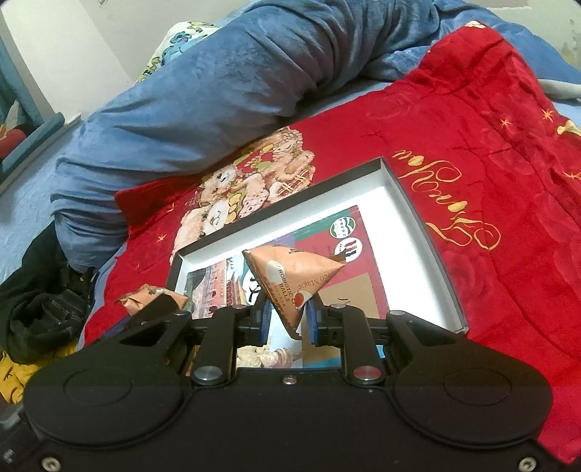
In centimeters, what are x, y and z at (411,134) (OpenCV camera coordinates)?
(17.7, -13.7, 34.9)

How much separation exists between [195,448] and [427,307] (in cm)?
20.6

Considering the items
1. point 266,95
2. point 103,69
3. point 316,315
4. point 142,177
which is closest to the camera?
point 316,315

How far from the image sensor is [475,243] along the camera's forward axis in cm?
20.3

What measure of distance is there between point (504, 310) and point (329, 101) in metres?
0.57

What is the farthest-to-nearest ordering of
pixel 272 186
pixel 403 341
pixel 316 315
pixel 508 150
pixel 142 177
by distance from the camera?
pixel 142 177, pixel 272 186, pixel 508 150, pixel 316 315, pixel 403 341

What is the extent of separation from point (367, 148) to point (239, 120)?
0.28 meters

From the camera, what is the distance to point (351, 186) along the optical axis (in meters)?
0.31

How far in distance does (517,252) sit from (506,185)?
0.09m

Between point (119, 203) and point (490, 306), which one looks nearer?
point (490, 306)

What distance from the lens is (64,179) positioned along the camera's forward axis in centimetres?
51.9

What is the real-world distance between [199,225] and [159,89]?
0.31 metres

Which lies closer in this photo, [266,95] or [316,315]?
[316,315]

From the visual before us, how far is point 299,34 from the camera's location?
43.3 centimetres

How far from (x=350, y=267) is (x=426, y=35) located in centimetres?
58.6

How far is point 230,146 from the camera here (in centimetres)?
57.5

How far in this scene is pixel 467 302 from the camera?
0.577ft

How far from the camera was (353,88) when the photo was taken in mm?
581

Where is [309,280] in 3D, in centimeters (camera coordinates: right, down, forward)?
(0.9, 2.3, 12.0)

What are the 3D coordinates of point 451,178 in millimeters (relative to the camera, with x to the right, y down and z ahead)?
(182, -57, 262)

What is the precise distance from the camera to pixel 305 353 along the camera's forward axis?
22.0cm

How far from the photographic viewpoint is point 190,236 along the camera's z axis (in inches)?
18.30

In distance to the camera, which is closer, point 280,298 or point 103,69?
point 280,298
